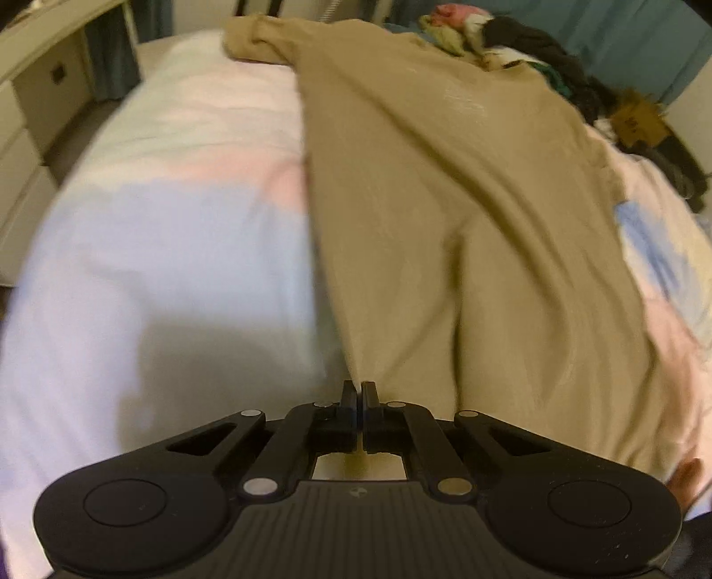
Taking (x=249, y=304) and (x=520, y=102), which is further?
(x=520, y=102)

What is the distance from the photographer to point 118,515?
1.74 inches

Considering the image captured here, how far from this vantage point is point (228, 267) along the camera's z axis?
22.4 centimetres

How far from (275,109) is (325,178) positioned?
130 mm

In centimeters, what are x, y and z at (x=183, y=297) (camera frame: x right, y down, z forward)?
(-12.0, -0.8, 20.6)

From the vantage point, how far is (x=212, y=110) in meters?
0.278

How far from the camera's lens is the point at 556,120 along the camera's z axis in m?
0.421

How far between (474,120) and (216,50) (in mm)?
369

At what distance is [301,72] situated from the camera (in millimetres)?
324

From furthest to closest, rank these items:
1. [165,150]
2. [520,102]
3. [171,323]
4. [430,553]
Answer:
[520,102]
[165,150]
[171,323]
[430,553]

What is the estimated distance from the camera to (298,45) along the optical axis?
328mm

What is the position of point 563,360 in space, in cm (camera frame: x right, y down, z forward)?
(16.7, 4.2, 23.2)

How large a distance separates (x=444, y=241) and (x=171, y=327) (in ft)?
0.688

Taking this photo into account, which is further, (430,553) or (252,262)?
(252,262)

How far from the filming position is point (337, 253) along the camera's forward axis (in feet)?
0.733

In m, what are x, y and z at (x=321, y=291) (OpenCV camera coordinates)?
(-0.026, -0.012, 0.232)

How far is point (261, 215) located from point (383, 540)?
0.799 ft

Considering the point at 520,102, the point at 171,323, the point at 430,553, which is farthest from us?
the point at 520,102

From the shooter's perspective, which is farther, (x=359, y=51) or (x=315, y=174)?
(x=359, y=51)

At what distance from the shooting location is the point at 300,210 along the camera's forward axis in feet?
0.851

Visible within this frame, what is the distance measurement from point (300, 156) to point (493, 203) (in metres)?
0.185

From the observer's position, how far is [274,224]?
24.8 cm

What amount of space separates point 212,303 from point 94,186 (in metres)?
0.173
